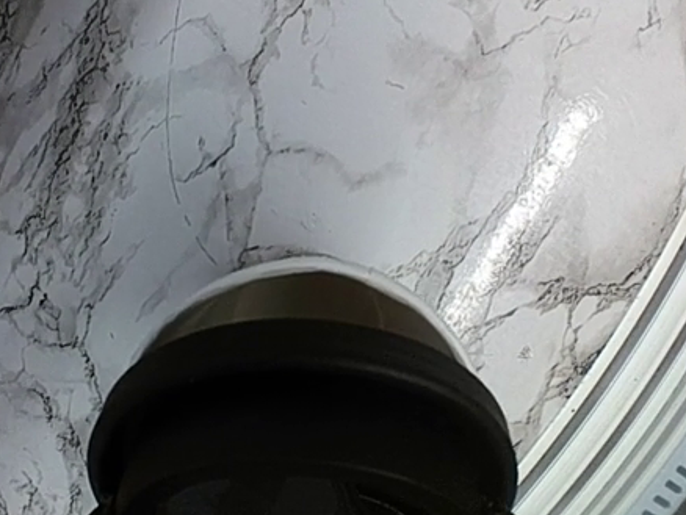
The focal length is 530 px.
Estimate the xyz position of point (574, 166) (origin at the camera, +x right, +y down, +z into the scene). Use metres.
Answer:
(0.103, -0.040, 0.217)

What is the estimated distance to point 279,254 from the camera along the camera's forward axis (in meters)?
0.216

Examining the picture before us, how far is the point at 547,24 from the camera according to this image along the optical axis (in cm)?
20.8

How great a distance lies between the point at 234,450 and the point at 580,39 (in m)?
0.223

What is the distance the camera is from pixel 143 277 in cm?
21.4

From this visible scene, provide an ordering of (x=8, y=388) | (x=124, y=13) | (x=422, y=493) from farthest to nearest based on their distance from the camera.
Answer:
1. (x=8, y=388)
2. (x=124, y=13)
3. (x=422, y=493)

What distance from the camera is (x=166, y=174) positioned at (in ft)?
0.684

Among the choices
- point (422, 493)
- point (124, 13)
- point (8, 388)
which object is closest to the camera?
point (422, 493)

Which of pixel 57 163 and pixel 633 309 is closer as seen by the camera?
pixel 57 163

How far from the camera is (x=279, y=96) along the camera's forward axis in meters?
0.206

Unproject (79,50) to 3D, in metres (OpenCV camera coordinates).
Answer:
(-0.113, -0.091, 0.198)

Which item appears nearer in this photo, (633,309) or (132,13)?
(132,13)

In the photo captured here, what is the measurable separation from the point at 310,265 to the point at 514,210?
90 millimetres

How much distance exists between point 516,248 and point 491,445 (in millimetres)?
149

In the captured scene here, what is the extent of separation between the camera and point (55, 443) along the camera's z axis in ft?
0.733

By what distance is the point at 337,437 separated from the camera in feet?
0.240

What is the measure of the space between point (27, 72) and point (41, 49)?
12mm

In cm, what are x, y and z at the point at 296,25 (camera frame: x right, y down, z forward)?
(-1.8, -9.5, 20.3)

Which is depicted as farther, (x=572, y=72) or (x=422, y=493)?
(x=572, y=72)

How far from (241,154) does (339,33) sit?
64 millimetres

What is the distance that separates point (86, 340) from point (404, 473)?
19.0 cm

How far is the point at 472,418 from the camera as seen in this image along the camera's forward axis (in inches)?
3.24

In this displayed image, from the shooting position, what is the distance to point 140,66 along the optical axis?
201 mm
